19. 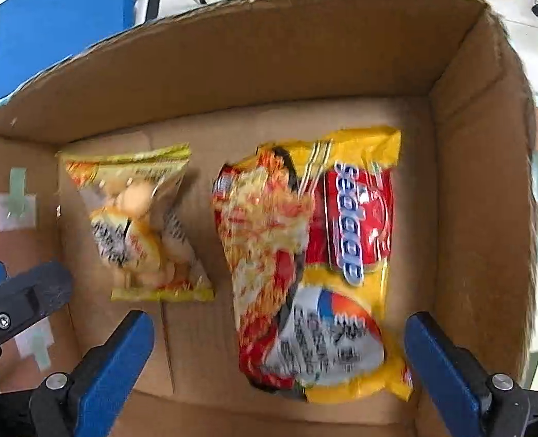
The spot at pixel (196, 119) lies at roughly 0.199 metres from the camera.
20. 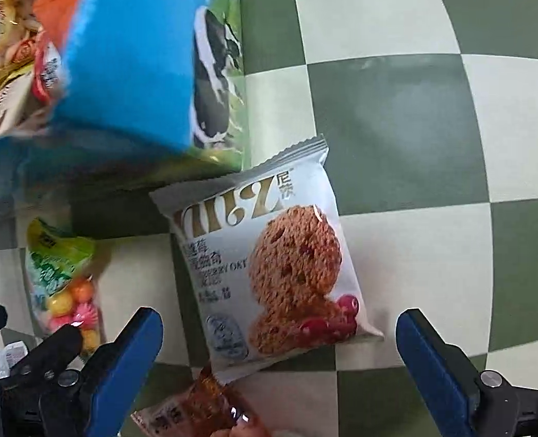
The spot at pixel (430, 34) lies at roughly 0.112 metres from the camera.
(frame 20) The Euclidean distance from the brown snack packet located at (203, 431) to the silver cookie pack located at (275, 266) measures 0.106 metres.
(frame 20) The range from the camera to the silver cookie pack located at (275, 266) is 0.128 metres.
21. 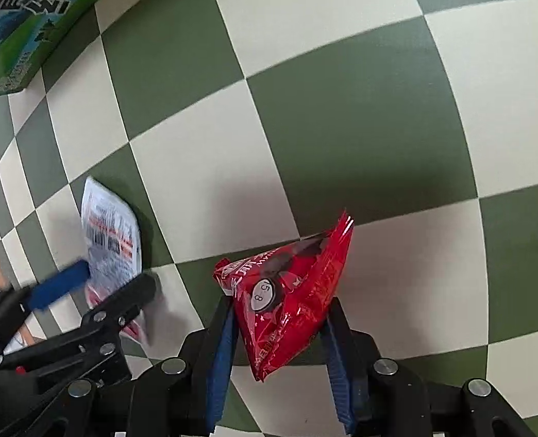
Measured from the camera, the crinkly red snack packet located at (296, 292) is 0.102 metres away.
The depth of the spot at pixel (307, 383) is 0.185 metres.
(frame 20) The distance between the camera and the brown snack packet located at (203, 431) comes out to 0.144 metres.
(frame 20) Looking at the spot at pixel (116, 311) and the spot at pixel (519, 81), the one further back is the spot at pixel (116, 311).
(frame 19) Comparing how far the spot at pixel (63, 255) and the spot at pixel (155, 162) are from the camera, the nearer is the spot at pixel (155, 162).
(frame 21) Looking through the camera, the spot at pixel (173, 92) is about 0.159 metres away.
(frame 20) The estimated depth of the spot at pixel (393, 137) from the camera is 0.119 metres.
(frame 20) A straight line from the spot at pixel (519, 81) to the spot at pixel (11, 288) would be 0.345 metres long.
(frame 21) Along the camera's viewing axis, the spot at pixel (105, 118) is 0.182 metres out.
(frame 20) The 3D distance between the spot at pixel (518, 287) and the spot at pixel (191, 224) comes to 0.148 metres.
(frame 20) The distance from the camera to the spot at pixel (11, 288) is 0.183 metres.
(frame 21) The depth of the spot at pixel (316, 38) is 0.125 metres.
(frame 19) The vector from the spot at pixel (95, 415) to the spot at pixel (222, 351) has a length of 0.152 metres.
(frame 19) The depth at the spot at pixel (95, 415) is 0.063 metres.
